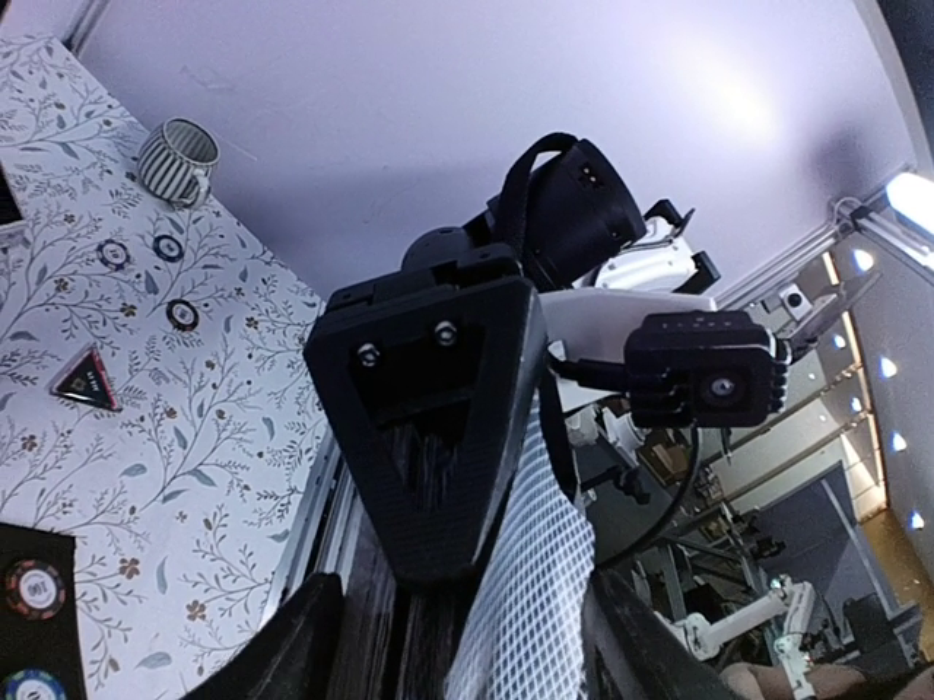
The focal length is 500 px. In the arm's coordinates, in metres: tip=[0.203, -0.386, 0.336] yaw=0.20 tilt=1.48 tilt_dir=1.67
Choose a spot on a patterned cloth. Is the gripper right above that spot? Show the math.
Patterned cloth: at (177, 489)
Going straight down, the gripper lands at: (95, 691)
Error right in the image ≈ -0.004 m
Error up in the image ≈ 0.188 m
Image right, in the arm's axes = (cos(yaw), sin(yaw)) = (cos(0.20), sin(0.20)) = (0.980, 0.199)
Image up, in the arm's axes = (-sin(yaw), cos(yaw)) = (-0.199, 0.980)
Move = error right · image right + error up · image up = -0.004 · (0.980, 0.199) + 0.188 · (-0.199, 0.980) = (-0.041, 0.183) m
New position = tip + move = (0.203, -0.386) + (-0.041, 0.183) = (0.162, -0.203) m
Length of the move = √((-0.041)² + 0.183²) = 0.188 m
Lined up (within 0.02 m)? 0.188 ≥ 0.02, so no
